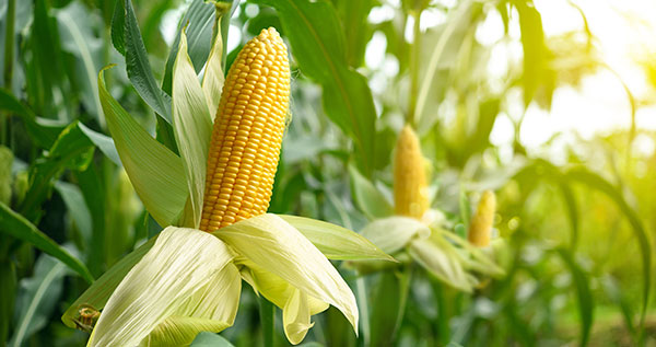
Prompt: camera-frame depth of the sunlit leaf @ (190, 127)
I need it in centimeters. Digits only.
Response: 45.8

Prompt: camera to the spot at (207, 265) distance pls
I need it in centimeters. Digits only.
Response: 41.5

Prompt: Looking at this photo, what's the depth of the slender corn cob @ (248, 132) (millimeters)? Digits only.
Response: 466

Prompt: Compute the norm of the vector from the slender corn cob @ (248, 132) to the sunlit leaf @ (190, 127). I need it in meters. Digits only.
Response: 0.044

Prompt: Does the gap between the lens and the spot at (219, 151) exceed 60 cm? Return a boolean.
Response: False

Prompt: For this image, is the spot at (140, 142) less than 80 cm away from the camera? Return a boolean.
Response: True

